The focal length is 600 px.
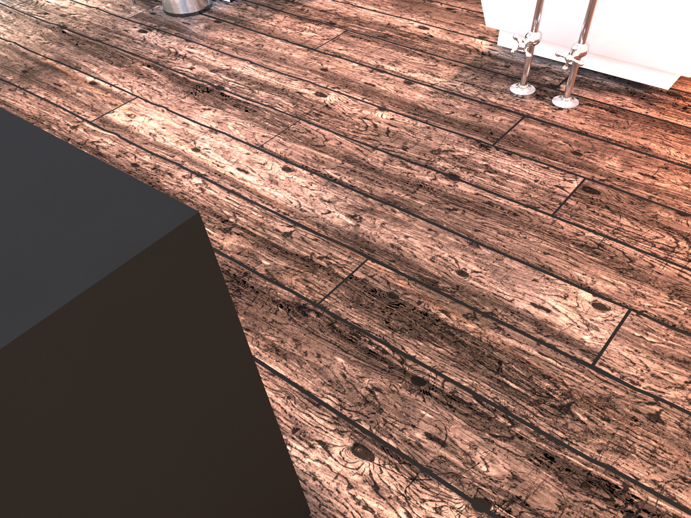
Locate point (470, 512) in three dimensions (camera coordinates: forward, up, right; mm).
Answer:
(1115, -429, 232)

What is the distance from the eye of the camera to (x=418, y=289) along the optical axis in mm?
1472

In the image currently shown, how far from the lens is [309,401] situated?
50.5 inches

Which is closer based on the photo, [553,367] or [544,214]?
[553,367]

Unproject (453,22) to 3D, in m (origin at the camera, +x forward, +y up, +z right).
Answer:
(2.48, 1.08, 0.45)

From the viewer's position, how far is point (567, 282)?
1461mm

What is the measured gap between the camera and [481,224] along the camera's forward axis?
162 cm

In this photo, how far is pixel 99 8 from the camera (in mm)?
2782

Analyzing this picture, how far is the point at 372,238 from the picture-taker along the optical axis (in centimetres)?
160

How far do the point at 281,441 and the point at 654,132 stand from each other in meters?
1.63

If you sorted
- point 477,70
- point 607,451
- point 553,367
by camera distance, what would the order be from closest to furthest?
point 607,451, point 553,367, point 477,70

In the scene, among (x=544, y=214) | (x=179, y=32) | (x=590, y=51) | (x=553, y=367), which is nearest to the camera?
(x=553, y=367)

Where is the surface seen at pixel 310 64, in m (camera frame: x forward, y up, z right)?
(2.30, 0.84, -0.14)

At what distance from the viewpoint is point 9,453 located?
1.43 feet

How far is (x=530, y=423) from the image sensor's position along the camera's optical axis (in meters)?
1.22

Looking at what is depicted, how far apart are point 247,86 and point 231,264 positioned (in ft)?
3.06

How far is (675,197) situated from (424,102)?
853 mm

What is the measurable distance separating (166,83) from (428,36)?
1.05 meters

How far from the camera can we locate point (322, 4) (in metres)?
2.68

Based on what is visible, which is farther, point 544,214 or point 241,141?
point 241,141

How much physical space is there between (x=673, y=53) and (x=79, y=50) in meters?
2.23

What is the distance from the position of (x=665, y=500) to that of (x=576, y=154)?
107 centimetres

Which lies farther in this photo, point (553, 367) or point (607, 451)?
point (553, 367)
